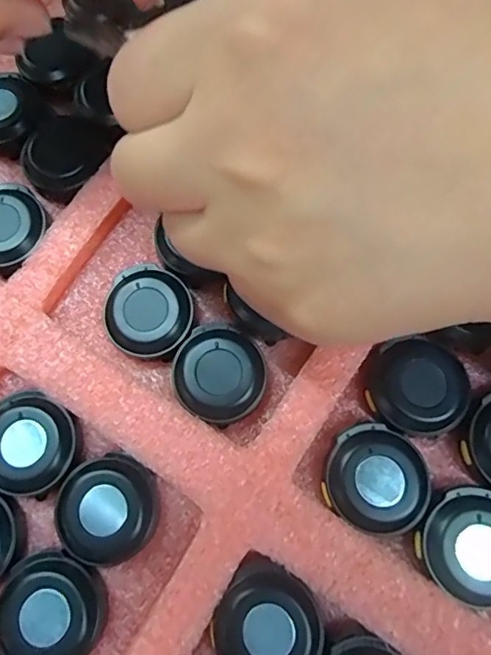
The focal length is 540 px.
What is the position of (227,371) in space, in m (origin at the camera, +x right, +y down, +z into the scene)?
(-0.006, 0.013, 0.168)

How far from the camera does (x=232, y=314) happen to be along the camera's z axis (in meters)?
0.182

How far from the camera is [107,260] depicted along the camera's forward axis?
187 millimetres

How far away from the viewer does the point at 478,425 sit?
0.167 m

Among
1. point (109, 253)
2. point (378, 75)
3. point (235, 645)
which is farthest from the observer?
point (109, 253)

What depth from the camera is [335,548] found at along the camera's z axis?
0.156 metres

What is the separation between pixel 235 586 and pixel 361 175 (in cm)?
11.6

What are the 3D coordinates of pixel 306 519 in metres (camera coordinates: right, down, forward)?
(0.017, 0.053, 0.158)

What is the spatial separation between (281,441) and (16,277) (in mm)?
101

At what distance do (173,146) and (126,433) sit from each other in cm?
8.9

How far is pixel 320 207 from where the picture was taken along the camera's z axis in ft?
0.347

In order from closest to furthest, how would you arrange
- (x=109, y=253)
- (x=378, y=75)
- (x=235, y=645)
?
1. (x=378, y=75)
2. (x=235, y=645)
3. (x=109, y=253)

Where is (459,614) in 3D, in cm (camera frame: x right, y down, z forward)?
(5.6, 7.5, 15.3)

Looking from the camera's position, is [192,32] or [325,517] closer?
[192,32]

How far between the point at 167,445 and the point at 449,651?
91mm

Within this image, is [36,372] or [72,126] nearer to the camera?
[36,372]

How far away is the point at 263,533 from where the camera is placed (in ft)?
0.515

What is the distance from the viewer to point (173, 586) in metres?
0.153

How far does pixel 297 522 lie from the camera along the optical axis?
15.8cm

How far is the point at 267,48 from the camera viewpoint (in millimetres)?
94

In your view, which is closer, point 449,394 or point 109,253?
point 449,394

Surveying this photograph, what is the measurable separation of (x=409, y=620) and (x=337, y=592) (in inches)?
0.77

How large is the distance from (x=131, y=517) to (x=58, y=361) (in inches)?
2.05
